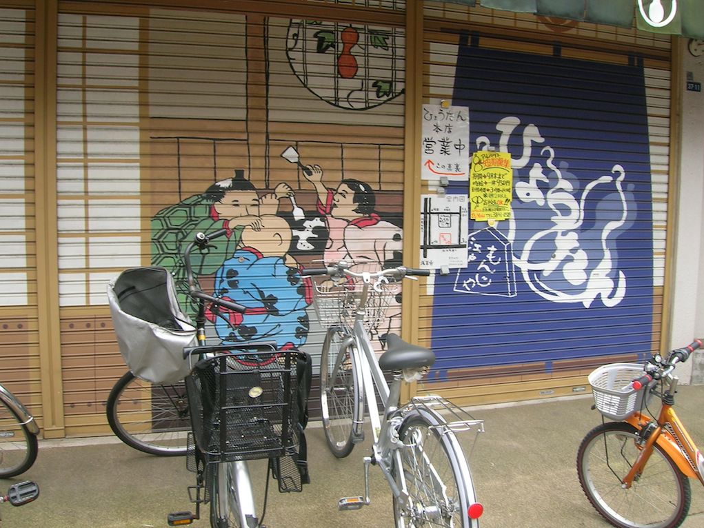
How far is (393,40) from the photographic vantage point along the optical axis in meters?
4.37

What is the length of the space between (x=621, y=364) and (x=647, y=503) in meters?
0.94

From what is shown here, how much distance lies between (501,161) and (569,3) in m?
1.34

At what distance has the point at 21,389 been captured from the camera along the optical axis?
388cm

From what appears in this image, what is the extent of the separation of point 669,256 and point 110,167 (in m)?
5.24

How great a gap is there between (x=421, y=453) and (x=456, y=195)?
274 centimetres

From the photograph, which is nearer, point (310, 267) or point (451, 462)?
point (451, 462)

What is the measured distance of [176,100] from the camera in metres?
4.01

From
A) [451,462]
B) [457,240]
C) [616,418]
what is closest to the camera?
[451,462]

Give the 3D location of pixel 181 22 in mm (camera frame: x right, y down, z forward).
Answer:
(-1299, -1843, 4001)

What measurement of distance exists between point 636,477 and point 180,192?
3543 mm

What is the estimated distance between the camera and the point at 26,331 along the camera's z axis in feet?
12.6

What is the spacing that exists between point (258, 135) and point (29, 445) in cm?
264

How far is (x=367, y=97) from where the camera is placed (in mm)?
4355

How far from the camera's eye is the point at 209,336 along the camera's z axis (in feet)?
13.6

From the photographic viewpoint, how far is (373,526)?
2976mm

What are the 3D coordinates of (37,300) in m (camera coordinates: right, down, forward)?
(-2.30, 0.27, 3.83)

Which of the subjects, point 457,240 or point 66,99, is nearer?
point 66,99

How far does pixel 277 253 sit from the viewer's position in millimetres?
4211

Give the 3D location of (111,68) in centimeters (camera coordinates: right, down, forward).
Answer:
(-179, -145, 390)

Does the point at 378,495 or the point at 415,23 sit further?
the point at 415,23

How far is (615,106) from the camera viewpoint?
16.6 ft

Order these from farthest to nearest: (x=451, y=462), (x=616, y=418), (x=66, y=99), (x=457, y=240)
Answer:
(x=457, y=240) → (x=66, y=99) → (x=616, y=418) → (x=451, y=462)
